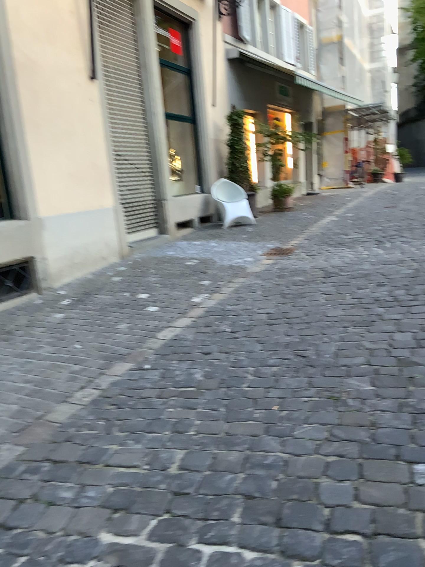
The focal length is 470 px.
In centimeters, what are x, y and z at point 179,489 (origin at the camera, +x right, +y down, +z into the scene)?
(-13, 85, 188)

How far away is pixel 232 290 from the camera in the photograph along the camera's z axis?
4500 millimetres

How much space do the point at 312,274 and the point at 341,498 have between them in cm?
310

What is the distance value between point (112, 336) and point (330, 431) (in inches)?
81.0

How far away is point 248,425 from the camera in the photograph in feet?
7.36

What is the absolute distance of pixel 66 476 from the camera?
209 centimetres

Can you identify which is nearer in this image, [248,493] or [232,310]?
[248,493]

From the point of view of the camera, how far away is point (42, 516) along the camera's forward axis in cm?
186

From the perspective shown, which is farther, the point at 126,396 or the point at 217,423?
the point at 126,396

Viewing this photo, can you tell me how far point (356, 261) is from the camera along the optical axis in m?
4.91

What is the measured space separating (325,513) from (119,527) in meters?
0.75

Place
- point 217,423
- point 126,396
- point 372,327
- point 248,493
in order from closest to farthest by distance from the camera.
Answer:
point 248,493
point 217,423
point 126,396
point 372,327

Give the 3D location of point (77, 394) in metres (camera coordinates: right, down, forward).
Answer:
(-0.81, 0.71, 2.84)

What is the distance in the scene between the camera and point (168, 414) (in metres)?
2.47

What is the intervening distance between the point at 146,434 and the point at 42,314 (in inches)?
92.7

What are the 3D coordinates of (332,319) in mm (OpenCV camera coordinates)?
(866, 299, 3377)

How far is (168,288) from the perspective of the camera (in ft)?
15.7

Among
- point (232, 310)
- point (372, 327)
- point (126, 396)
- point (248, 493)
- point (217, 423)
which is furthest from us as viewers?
point (232, 310)

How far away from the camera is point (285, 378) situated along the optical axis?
263 centimetres

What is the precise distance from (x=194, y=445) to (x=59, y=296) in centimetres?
303

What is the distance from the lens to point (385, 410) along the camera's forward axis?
2.18 metres

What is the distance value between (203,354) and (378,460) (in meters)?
1.51

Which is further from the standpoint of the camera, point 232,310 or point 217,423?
point 232,310
